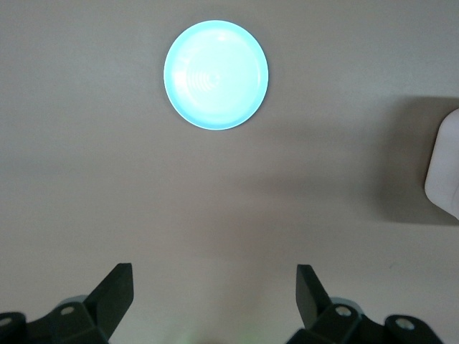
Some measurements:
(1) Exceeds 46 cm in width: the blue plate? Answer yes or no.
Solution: no
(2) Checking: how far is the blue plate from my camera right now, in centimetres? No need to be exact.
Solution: 50 cm
